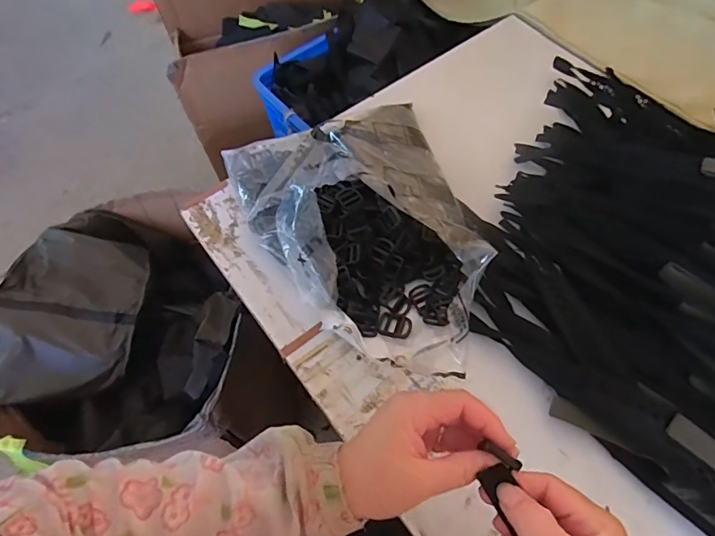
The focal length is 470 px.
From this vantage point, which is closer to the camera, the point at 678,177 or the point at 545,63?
the point at 678,177

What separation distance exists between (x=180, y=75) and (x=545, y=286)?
972 mm

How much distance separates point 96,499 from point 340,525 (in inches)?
6.12

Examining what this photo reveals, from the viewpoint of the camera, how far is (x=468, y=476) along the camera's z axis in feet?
0.980

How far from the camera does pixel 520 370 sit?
469 mm

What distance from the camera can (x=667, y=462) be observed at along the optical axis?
0.392 metres

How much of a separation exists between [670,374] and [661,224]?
0.162m

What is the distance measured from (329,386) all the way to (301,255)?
0.459ft

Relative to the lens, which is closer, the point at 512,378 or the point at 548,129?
the point at 512,378

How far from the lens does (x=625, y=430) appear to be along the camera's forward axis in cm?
40.8

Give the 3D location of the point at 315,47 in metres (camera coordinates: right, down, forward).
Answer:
(-0.090, -0.476, 1.010)

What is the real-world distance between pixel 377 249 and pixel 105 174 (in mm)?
1569

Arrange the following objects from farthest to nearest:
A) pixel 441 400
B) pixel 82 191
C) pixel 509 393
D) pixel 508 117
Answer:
pixel 82 191 → pixel 508 117 → pixel 509 393 → pixel 441 400

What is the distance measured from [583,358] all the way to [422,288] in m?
0.181

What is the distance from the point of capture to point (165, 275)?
3.422ft

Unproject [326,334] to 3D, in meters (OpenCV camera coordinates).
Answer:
(-0.034, 0.074, 0.519)

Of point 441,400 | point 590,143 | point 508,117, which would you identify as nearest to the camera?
point 441,400

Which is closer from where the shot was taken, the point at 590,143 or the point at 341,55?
the point at 590,143

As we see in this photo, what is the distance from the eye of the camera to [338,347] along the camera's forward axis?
0.510 meters

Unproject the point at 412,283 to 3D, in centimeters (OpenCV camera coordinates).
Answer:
(6.4, 1.8, 53.5)

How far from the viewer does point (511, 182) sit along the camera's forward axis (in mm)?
569

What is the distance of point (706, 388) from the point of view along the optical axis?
41.4 cm

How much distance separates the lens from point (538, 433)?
0.437 m
